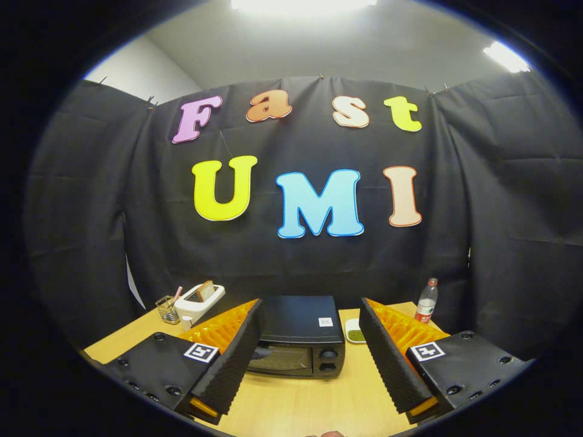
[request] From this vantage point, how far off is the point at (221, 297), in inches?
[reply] 22.5 inches
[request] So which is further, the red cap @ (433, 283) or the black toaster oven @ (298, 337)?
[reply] the red cap
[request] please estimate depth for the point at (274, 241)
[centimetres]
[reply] 79.9 centimetres
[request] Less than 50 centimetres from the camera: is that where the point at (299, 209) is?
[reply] no
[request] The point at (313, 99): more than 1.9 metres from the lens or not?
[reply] no
